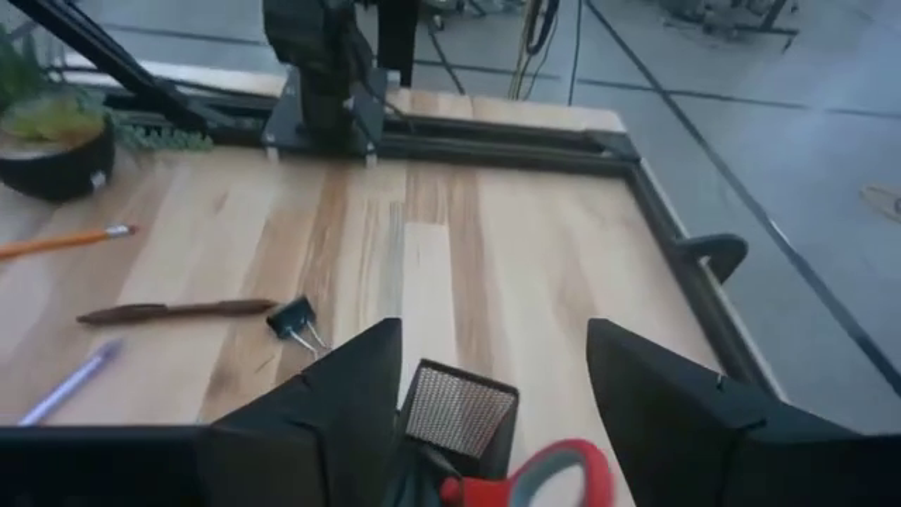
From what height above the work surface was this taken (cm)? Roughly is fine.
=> 31
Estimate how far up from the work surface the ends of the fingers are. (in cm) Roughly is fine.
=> 22
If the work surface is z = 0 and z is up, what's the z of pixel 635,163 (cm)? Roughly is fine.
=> 2
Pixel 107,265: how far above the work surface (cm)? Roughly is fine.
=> 0
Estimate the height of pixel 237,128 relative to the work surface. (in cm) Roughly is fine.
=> 2
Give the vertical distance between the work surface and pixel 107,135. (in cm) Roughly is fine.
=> 5
